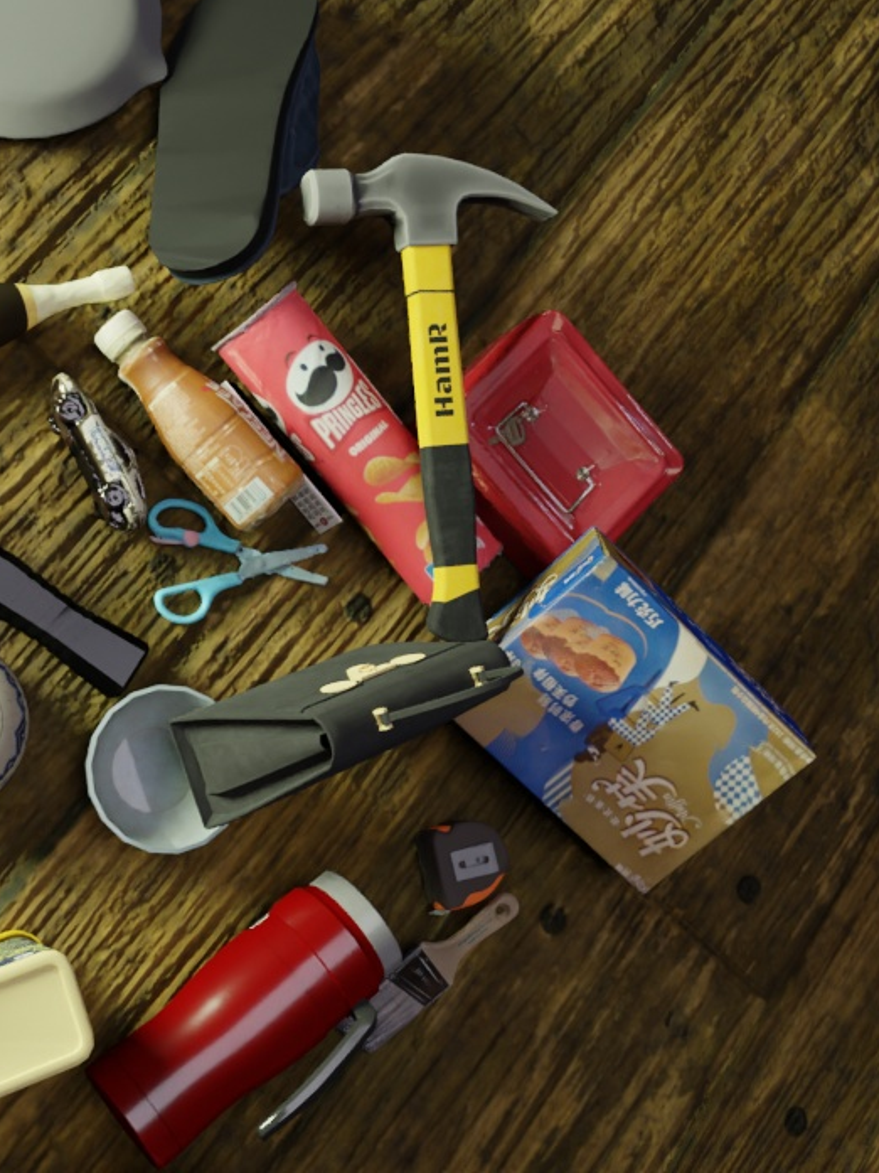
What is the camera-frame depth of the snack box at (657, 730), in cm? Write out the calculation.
Opposite edges: (505, 606), (732, 825)
Physical size across the view ≈ 21.6 cm
Size in the image = sqrt((732 - 505)^2 + (825 - 606)^2) = 315 px
Focal length ≈ 1550 px
Distance = focal length * physical size / size in the image = 1550 * 21.6 / 315 = 106.3 cm
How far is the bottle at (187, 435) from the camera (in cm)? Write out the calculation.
Opposite edges: (103, 323), (277, 512)
Physical size across the view ≈ 17.1 cm
Size in the image = sqrt((277 - 103)^2 + (512 - 323)^2) = 257 px
Distance = focal length * physical size / size in the image = 1550 * 17.1 / 257 = 103.1 cm
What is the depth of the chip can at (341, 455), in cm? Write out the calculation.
Opposite edges: (224, 336), (431, 598)
Physical size across the view ≈ 22.9 cm
Size in the image = sqrt((431 - 224)^2 + (598 - 336)^2) = 334 px
Distance = focal length * physical size / size in the image = 1550 * 22.9 / 334 = 106.3 cm
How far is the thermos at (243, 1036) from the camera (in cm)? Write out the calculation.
Opposite edges: (119, 1122), (374, 907)
Physical size across the view ≈ 20.8 cm
Size in the image = sqrt((374 - 119)^2 + (1122 - 907)^2) = 334 px
Distance = focal length * physical size / size in the image = 1550 * 20.8 / 334 = 96.5 cm
